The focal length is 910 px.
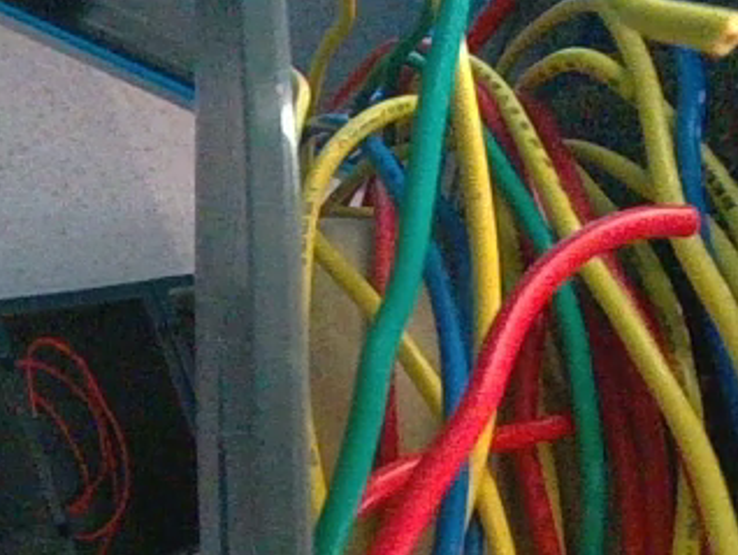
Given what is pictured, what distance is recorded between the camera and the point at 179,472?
0.54 m

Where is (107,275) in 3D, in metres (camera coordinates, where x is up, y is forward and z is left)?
(0.002, 0.625, 0.184)

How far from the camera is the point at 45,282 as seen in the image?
1.898ft

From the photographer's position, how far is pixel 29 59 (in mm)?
648

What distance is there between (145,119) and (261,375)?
69.6 cm

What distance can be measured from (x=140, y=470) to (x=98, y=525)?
4.7 centimetres

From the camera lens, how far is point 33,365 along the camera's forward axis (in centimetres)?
52.2

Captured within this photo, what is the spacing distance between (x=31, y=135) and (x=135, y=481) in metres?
0.25

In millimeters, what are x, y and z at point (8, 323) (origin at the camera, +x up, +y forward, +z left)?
(-24, 461, 190)

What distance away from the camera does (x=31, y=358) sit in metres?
0.51

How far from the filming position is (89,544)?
0.52m

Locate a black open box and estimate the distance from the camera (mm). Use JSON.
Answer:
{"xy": [77, 444], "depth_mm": 539}

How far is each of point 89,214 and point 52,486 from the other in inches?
9.89

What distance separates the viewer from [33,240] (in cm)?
58.6

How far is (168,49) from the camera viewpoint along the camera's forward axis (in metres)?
0.75
